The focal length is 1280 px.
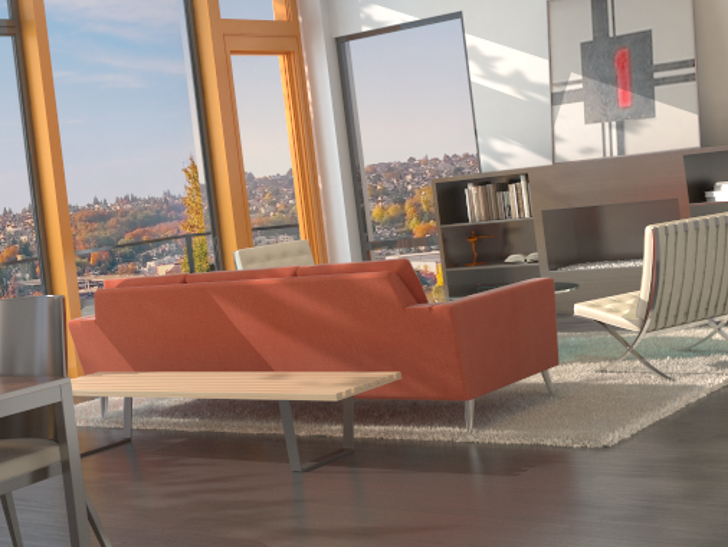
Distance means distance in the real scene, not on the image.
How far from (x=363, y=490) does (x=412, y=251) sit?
21.7 ft

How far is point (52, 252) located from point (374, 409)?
371 centimetres

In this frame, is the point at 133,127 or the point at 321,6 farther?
the point at 321,6

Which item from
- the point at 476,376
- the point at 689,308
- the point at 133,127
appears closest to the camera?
the point at 476,376

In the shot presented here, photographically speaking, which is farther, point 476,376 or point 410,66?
point 410,66

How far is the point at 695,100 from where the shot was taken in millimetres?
9663

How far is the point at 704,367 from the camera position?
22.6 feet

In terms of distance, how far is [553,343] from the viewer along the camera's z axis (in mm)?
6571

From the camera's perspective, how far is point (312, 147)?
39.0 ft

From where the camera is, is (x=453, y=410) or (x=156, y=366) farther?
(x=156, y=366)

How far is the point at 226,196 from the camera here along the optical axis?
10947 mm

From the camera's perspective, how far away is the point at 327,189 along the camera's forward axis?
11953mm

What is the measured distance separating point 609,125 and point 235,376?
190 inches

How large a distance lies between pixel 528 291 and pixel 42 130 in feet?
14.8

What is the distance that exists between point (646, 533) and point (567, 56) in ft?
21.6

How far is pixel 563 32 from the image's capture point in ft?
33.9

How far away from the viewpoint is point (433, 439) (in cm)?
604

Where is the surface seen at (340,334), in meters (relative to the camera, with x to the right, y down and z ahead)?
(-0.12, 0.29, 6.18)

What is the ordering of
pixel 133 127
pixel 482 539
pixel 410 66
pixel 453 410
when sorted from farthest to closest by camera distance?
1. pixel 410 66
2. pixel 133 127
3. pixel 453 410
4. pixel 482 539

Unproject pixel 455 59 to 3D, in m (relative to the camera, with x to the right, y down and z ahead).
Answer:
(0.80, -1.88, 11.22)

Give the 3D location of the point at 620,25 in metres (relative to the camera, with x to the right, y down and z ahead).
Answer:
(2.00, -1.94, 10.04)

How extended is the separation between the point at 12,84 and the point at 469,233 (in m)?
4.07

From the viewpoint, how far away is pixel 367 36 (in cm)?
1170
